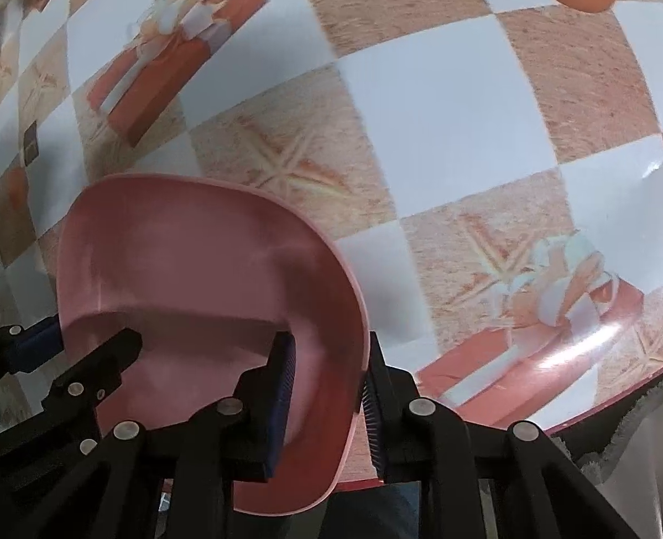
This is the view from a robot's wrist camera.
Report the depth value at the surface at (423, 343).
0.122 meters from the camera.
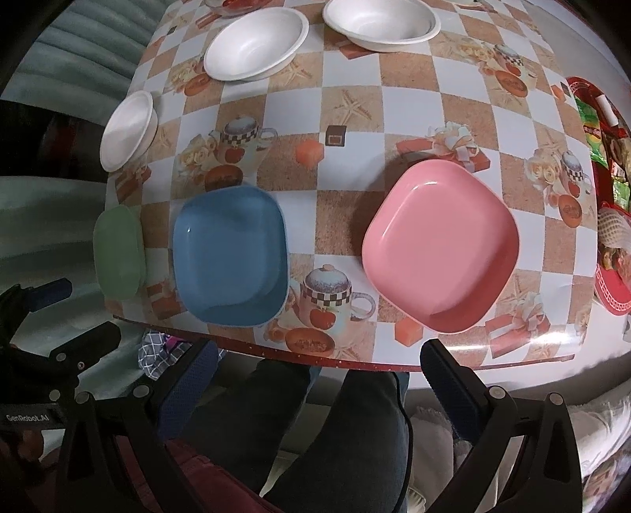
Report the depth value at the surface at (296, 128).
0.226 meters from the camera.
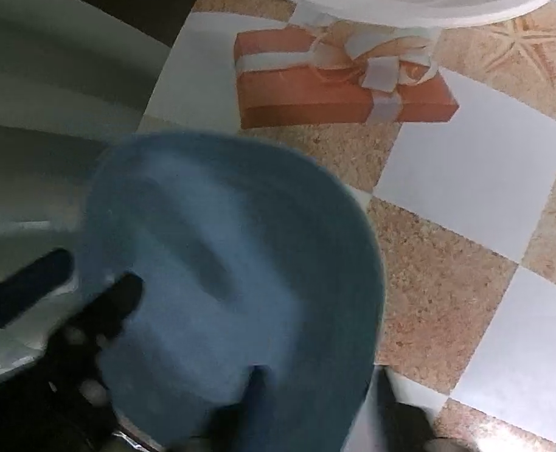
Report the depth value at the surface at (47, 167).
0.490 meters from the camera.
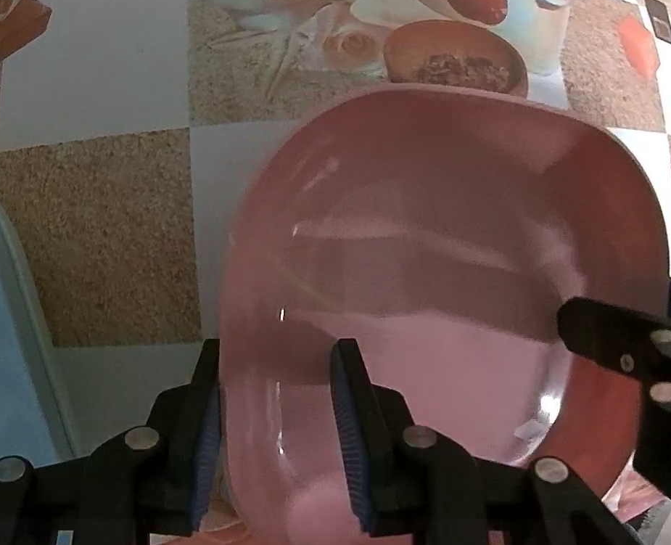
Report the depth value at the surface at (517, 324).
0.164 meters from the camera.
